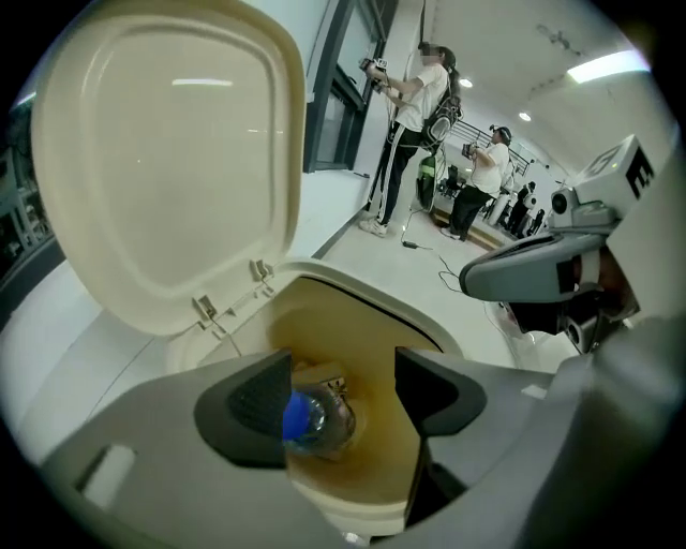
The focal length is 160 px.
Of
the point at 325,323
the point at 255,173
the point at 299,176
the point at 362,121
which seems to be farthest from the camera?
the point at 362,121

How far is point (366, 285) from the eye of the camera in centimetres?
18.9

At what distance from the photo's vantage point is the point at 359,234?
1.250m

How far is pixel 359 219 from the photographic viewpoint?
4.887 ft

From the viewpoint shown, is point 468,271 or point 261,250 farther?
point 261,250

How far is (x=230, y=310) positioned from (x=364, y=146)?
72.98 inches

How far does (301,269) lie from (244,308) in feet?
0.264

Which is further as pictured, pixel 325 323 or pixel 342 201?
pixel 342 201

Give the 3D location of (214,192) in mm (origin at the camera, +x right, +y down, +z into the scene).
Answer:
(-98, -61, 97)

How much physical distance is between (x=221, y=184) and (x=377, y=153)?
5.810 ft

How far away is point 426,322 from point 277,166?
230mm

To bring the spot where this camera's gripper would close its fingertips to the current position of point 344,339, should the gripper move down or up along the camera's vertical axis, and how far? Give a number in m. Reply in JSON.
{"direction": "down", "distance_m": 0.047}

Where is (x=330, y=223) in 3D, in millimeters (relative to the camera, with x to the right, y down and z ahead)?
(-63, -251, 822)

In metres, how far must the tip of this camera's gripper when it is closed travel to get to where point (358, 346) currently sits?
0.128

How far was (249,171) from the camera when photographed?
0.379ft

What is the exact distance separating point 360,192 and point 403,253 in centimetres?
60.5

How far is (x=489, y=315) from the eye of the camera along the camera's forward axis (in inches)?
34.27

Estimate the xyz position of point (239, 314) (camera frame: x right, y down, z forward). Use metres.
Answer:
(-0.096, 0.040, 0.132)

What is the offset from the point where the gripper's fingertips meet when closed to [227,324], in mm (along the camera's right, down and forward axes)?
(-109, -7, 11)

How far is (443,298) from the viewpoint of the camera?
2.949 ft

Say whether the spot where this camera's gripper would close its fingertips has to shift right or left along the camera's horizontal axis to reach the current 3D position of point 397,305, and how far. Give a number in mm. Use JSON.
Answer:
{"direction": "right", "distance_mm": 55}

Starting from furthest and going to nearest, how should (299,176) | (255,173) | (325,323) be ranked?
(325,323) > (299,176) > (255,173)

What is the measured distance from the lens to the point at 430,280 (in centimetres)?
101.3

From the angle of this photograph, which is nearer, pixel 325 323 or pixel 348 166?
pixel 325 323

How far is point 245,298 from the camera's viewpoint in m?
0.145

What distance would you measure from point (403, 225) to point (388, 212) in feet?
1.850

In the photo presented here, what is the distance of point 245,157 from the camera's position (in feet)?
0.349
